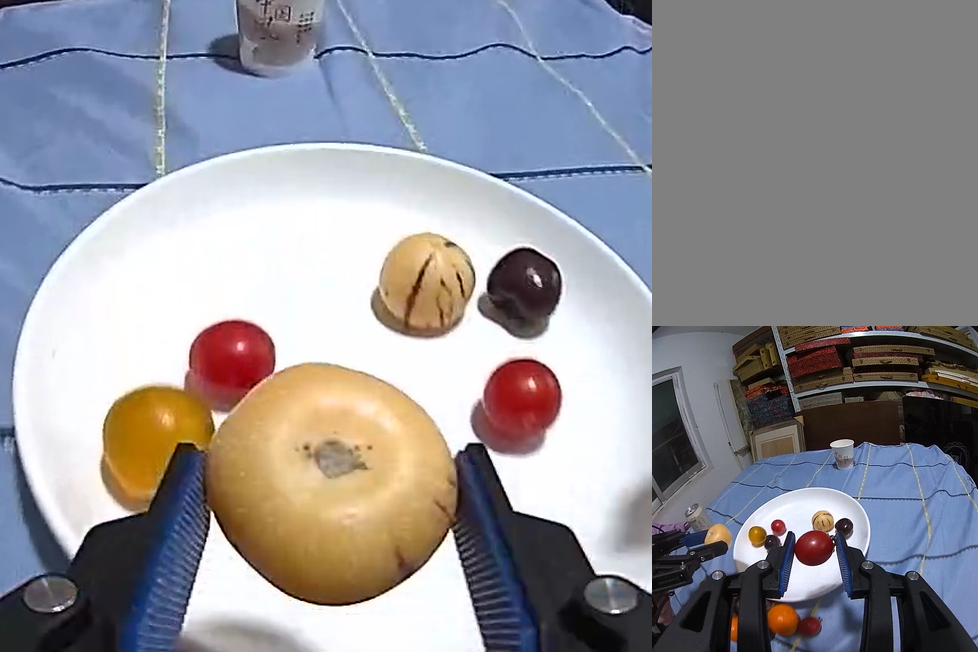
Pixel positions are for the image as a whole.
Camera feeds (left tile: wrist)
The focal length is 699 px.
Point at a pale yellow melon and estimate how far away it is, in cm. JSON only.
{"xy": [332, 497], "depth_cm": 10.6}
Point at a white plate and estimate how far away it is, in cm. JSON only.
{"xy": [157, 270], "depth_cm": 29.2}
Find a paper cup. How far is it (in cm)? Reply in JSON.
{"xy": [283, 24], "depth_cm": 44.4}
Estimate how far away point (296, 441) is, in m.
0.111
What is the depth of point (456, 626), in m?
0.198
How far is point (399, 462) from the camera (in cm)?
11.1
